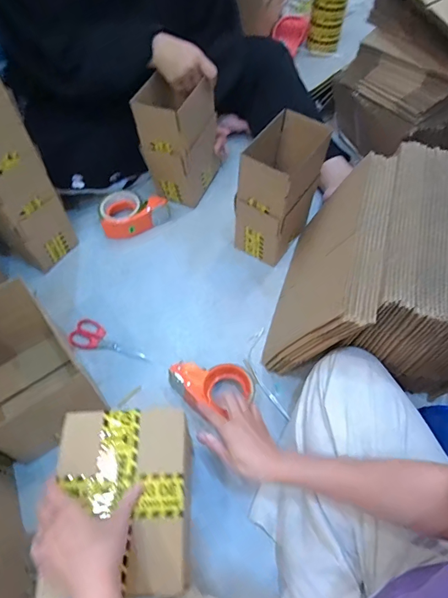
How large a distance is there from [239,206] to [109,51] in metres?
0.447

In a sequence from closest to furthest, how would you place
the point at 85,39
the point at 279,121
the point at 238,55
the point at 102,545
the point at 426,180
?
the point at 102,545
the point at 426,180
the point at 279,121
the point at 85,39
the point at 238,55

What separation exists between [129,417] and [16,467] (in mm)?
275

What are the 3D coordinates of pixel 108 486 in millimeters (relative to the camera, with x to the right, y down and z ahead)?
(-137, 222, 480)

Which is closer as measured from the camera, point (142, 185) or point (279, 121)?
point (279, 121)

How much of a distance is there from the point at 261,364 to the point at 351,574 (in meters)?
0.346

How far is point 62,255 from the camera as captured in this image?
863 mm

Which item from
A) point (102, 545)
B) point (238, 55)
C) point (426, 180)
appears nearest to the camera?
point (102, 545)

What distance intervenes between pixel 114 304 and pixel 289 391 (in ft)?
1.241

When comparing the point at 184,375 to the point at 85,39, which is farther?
the point at 85,39

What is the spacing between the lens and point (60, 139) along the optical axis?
0.930 m

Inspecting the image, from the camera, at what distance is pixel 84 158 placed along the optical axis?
0.961 meters

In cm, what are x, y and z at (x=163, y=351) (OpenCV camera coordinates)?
(-11.4, 9.9, 76.0)

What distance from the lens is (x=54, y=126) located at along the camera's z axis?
91.4 cm

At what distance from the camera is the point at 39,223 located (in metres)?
0.777

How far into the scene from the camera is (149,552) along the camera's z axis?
17.30 inches

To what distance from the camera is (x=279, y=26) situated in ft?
4.253

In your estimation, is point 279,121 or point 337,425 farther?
point 279,121

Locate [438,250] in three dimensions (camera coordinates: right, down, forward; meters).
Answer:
(0.303, -0.068, 0.573)

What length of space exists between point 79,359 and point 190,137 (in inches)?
18.83

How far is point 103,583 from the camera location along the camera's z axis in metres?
0.364

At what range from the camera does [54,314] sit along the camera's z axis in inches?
31.17

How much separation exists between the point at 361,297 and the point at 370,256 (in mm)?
73
